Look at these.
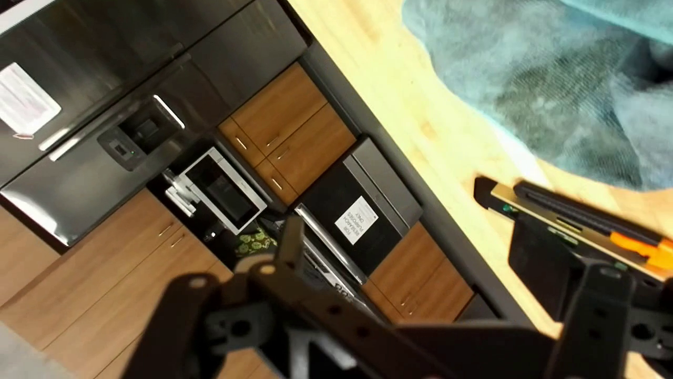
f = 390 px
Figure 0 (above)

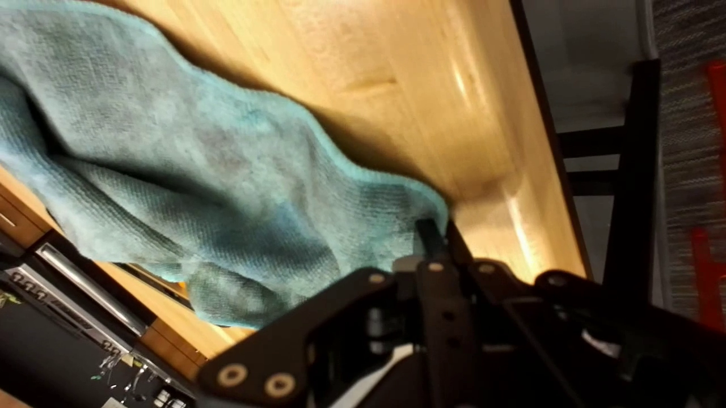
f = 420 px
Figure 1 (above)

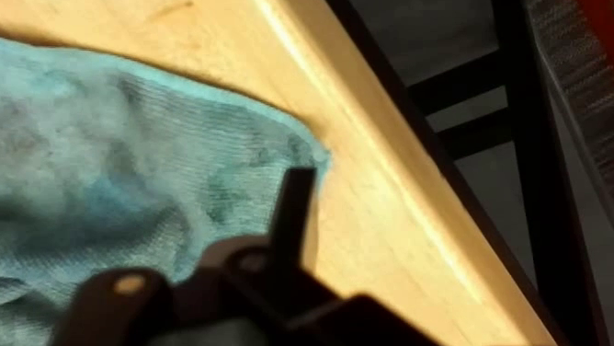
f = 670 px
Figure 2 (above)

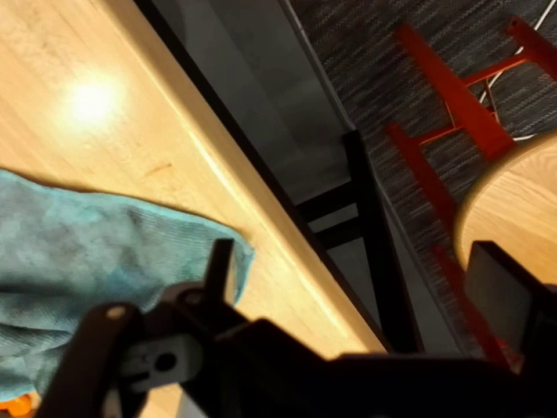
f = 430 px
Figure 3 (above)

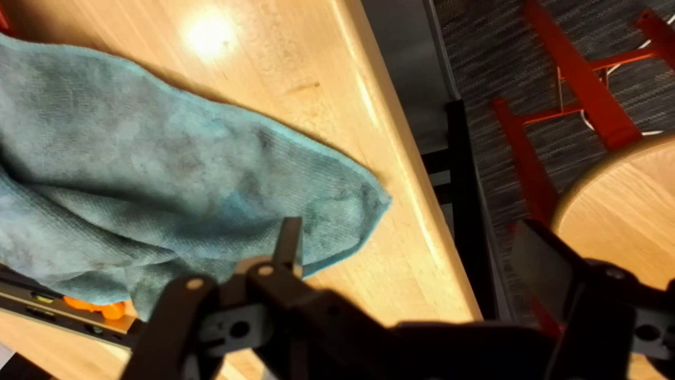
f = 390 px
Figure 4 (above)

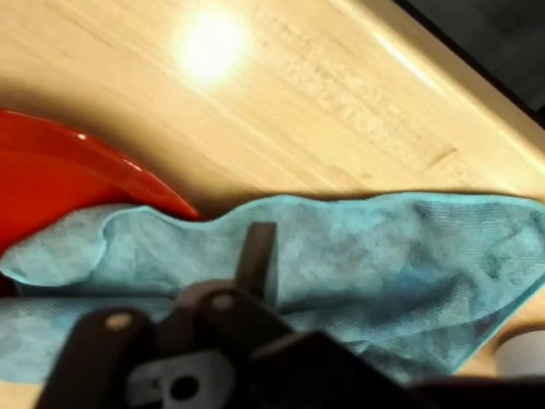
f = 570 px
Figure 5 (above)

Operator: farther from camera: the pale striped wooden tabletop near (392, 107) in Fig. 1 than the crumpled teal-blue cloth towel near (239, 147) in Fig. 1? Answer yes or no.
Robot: No.
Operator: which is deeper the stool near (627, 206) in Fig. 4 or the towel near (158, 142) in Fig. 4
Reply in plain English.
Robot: The more distant is the stool.
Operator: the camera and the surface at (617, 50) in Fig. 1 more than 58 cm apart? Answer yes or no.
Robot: Yes.
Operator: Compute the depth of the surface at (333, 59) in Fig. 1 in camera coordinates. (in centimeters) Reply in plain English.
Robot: That's 13.1 cm.
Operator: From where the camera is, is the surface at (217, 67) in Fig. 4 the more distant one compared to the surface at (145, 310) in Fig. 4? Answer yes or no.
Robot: No.
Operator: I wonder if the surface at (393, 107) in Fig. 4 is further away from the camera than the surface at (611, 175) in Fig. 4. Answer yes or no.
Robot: No.
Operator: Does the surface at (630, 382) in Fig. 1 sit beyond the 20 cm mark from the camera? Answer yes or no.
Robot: No.
